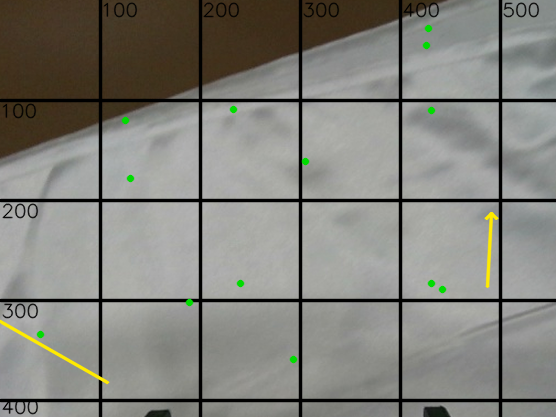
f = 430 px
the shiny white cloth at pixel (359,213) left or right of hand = Right.
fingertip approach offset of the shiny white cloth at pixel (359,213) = 0.080 m.
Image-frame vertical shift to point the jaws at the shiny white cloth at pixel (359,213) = Up.
